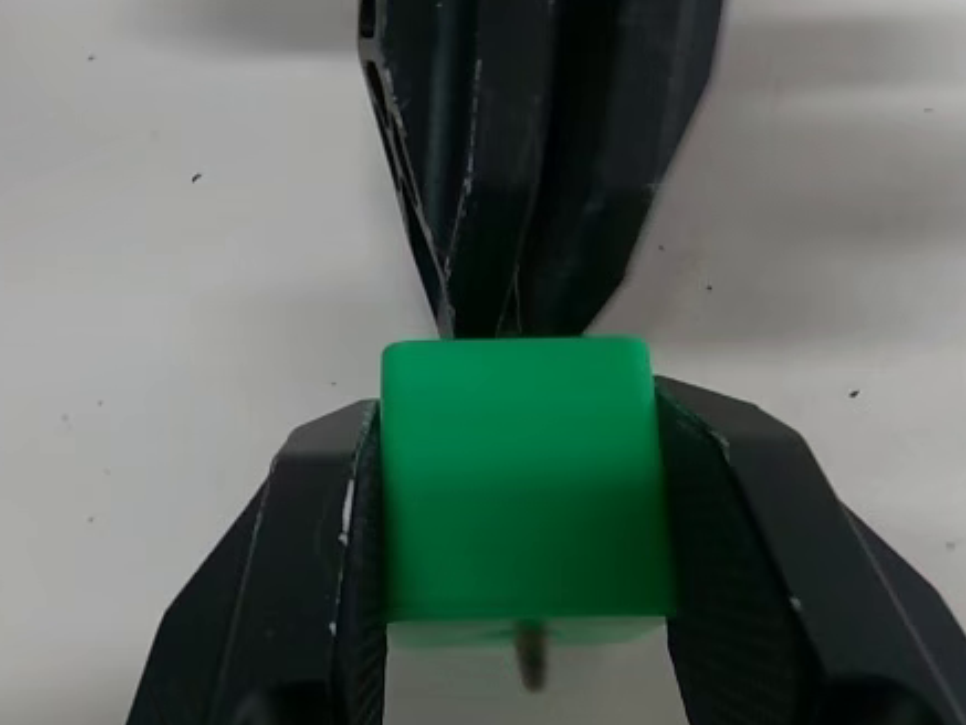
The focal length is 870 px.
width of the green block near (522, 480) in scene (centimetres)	3
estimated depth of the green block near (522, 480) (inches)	3
